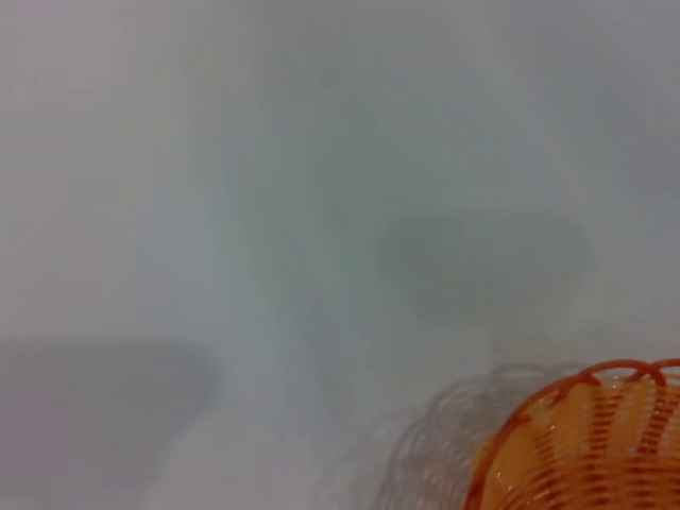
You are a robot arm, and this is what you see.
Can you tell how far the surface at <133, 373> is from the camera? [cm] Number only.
22.9
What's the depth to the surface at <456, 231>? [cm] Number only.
30.1
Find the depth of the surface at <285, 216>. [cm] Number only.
27.7
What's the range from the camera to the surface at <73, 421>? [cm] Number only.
21.6
